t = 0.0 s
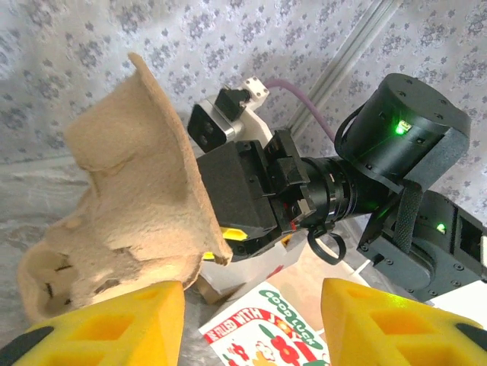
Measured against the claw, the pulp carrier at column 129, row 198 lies left.
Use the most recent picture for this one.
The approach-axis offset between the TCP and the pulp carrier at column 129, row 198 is 37 millimetres.
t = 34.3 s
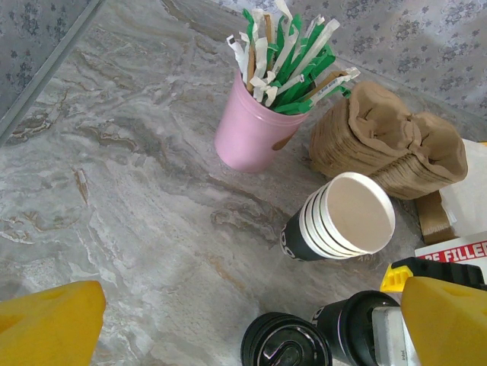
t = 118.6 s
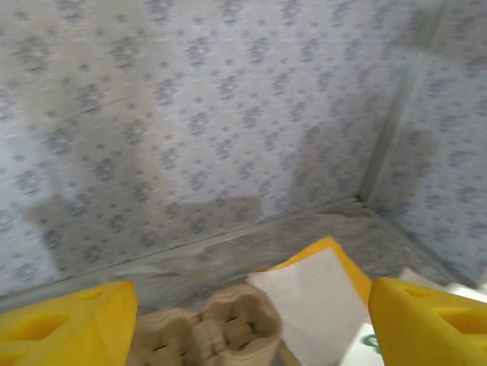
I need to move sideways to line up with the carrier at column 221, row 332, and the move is 39 millimetres to the left.
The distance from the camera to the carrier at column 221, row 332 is 402 millimetres.
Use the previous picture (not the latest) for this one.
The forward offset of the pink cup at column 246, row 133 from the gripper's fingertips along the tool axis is 316 millimetres.
